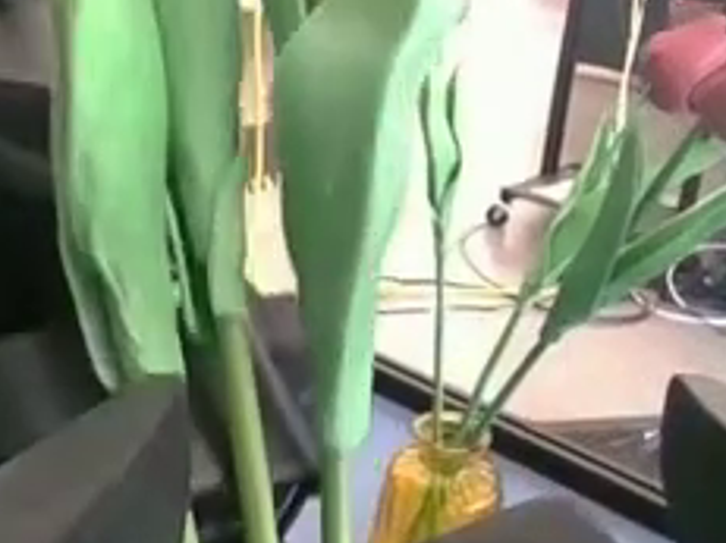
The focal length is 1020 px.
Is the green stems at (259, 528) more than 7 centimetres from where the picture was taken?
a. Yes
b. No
a
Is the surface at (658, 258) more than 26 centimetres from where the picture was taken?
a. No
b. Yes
b
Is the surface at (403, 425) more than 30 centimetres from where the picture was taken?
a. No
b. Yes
b
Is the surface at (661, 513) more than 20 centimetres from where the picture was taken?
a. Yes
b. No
a
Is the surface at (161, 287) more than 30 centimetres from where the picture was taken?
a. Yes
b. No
b
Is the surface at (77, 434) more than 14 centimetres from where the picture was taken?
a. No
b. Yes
a
